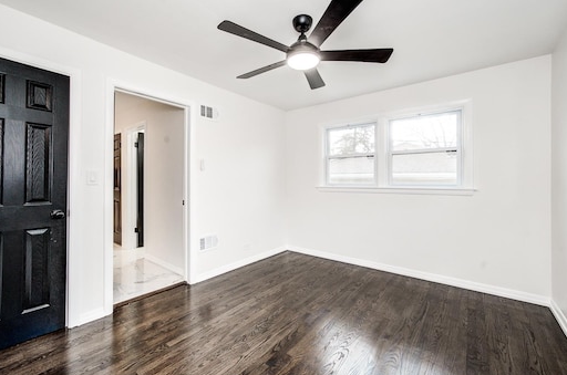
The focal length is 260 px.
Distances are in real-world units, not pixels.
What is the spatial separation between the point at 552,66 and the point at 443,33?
1323mm

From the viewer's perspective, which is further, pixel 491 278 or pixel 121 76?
pixel 491 278

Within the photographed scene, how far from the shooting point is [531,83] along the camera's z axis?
274cm

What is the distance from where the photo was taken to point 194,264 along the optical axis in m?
3.26

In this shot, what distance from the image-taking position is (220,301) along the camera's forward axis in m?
2.77

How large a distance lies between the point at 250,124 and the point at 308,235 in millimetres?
2062

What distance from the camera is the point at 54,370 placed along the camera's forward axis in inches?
69.0

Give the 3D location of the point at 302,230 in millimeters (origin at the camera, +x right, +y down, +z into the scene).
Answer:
(326, 734, 4599)

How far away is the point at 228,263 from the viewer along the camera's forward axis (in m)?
3.71

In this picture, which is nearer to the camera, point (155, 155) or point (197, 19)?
point (197, 19)

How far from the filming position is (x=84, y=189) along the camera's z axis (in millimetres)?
2305

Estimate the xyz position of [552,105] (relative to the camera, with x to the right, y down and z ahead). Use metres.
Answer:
(2.65, -0.81, 2.64)

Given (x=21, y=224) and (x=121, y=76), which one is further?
(x=121, y=76)

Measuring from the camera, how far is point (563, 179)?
2.36 meters

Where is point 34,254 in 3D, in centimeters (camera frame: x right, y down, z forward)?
(-197, 53, 207)

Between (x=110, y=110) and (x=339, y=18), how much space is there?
7.11 feet

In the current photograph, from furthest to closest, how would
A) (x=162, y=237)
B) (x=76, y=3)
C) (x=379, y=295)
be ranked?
1. (x=162, y=237)
2. (x=379, y=295)
3. (x=76, y=3)

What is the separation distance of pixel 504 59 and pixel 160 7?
3301mm

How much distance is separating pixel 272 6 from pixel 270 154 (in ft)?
8.79

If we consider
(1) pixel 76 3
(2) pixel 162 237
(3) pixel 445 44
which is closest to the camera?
(1) pixel 76 3

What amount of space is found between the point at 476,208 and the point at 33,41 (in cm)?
453

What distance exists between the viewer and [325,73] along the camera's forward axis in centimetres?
304

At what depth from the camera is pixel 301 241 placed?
4.61 meters
